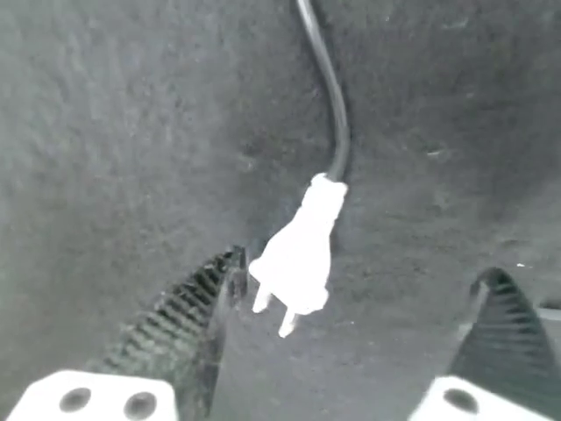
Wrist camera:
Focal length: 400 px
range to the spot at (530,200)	12.9 centimeters
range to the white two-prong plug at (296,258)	13.0 centimeters
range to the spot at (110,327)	15.6 centimeters
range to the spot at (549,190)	12.6 centimeters
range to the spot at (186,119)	10.8 centimeters
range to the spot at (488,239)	13.7 centimeters
